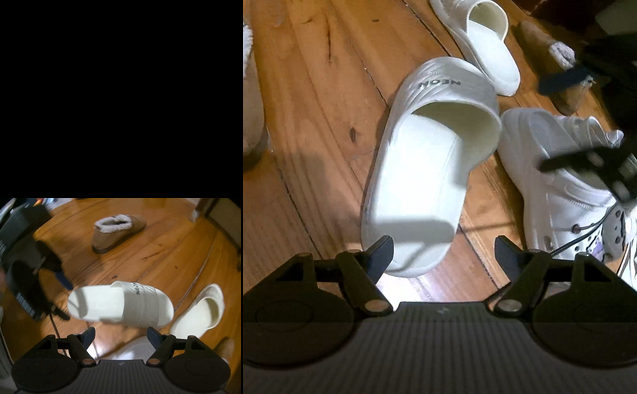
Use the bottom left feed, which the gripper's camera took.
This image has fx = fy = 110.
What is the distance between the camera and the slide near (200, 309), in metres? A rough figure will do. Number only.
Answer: 0.27
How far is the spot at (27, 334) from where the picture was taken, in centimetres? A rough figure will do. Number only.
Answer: 26
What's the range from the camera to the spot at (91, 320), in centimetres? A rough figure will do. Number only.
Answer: 28
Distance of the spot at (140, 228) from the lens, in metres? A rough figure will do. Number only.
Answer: 0.36
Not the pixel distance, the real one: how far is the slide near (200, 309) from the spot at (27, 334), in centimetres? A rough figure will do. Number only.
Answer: 54
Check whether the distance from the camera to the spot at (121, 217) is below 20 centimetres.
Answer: no
